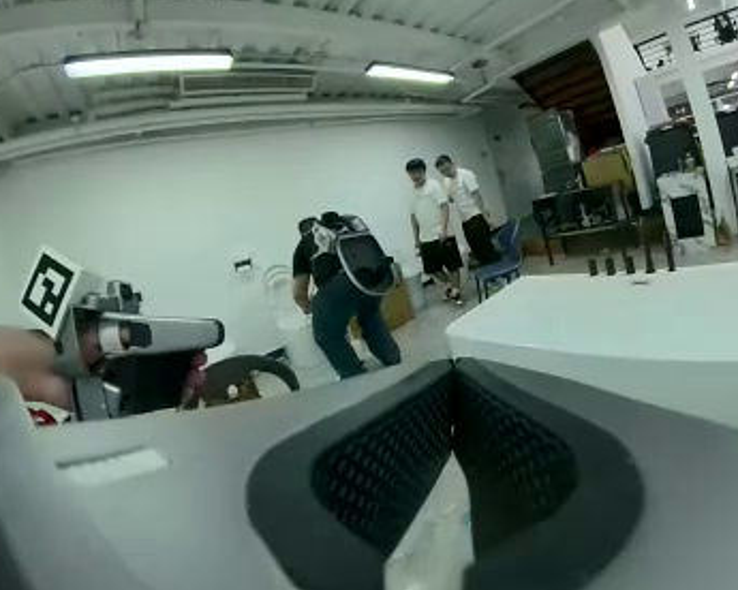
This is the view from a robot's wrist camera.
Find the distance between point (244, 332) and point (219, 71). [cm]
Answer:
327 cm.
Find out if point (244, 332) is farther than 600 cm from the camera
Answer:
No.
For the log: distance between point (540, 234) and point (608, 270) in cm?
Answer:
333 cm.
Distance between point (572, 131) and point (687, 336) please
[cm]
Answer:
491 cm.
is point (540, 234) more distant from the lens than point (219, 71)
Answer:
Yes.
